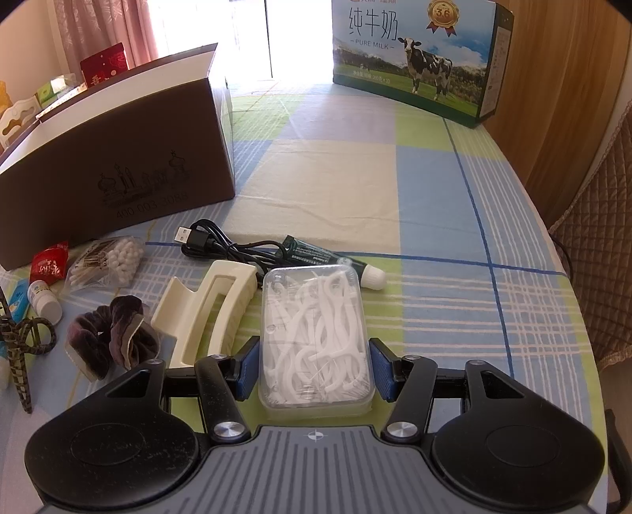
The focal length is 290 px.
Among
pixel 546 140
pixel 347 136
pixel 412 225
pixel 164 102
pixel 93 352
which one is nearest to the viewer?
pixel 93 352

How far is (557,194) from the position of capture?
0.570m

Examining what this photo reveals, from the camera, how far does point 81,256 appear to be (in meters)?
0.206

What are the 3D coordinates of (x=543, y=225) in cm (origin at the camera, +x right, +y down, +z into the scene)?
(23.5, -4.9, 23.3)

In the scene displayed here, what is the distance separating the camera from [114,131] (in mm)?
174

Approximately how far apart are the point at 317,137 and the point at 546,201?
2.240ft

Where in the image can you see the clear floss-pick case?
(314, 336)

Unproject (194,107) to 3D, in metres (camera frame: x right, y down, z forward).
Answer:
(-0.090, -0.124, 0.185)

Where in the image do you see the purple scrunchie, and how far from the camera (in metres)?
(111, 340), 0.143 metres

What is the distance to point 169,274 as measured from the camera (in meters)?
0.217

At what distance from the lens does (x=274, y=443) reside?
0.178 feet

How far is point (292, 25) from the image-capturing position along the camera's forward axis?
3.655 ft

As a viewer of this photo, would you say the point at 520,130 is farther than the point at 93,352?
Yes

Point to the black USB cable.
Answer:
[221, 245]

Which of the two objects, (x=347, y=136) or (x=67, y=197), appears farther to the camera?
(x=347, y=136)

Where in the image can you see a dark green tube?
(332, 261)

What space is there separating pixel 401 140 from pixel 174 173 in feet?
0.849

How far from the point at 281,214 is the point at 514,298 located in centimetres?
20.3

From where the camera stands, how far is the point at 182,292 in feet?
0.546

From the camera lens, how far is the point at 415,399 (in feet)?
0.224

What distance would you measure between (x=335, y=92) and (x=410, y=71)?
137 millimetres
